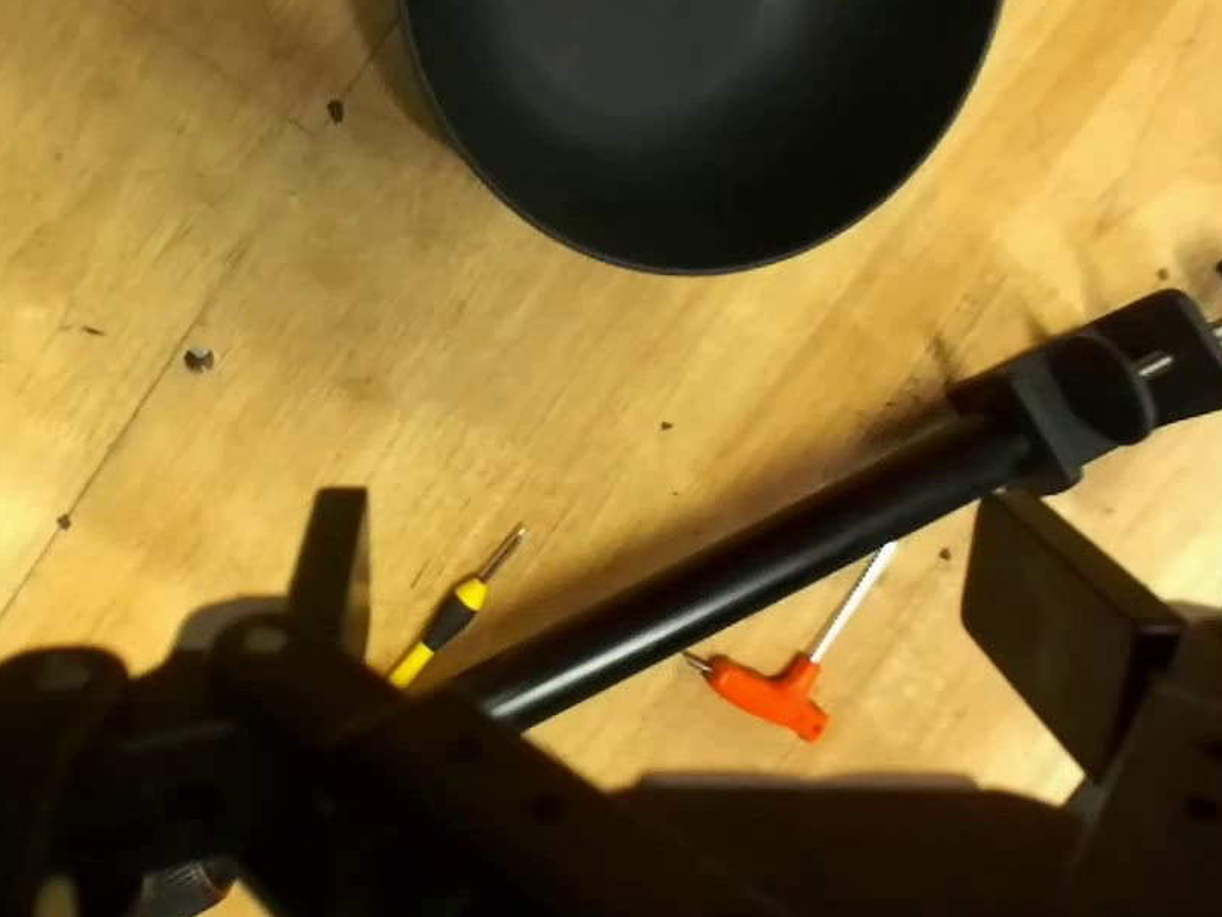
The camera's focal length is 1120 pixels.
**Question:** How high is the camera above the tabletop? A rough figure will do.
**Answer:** Approximately 35 cm.

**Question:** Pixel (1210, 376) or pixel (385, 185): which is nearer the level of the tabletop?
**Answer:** Pixel (385, 185).

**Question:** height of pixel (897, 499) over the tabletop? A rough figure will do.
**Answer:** Approximately 4 cm.

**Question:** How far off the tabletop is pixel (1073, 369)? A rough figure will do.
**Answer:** Approximately 4 cm.

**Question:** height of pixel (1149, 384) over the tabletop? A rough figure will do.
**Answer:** Approximately 4 cm.

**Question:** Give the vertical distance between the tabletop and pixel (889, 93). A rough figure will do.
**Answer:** Approximately 5 cm.

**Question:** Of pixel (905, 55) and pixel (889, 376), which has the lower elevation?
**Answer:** Pixel (889, 376).

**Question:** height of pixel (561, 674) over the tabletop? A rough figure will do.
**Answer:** Approximately 5 cm.

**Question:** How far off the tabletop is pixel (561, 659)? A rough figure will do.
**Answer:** Approximately 4 cm.

